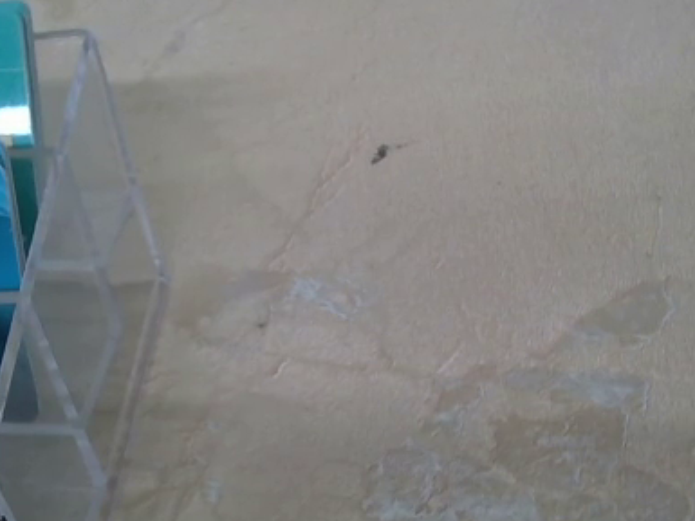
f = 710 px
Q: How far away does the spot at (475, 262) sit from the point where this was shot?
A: Estimated at 7.5in.
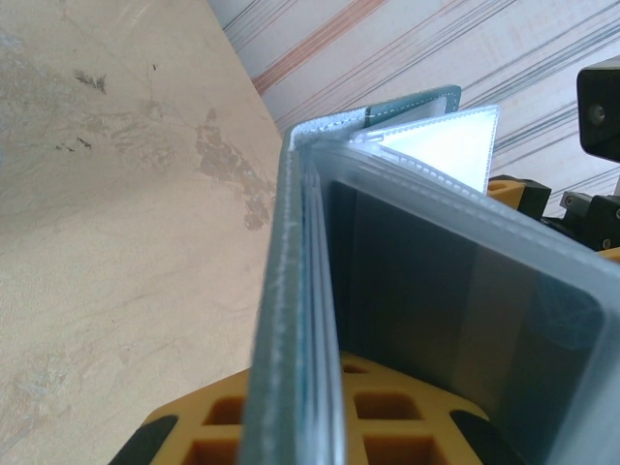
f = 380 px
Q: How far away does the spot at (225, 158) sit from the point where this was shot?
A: Estimated at 18.9in.
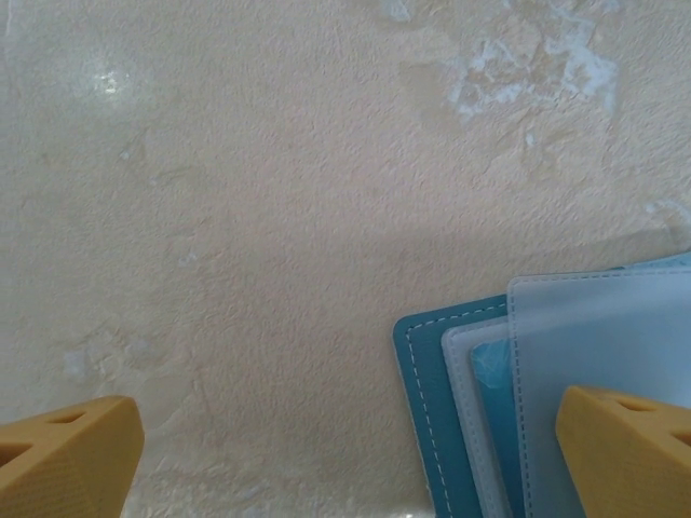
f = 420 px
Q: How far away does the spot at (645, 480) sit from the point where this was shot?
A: Estimated at 2.6in.
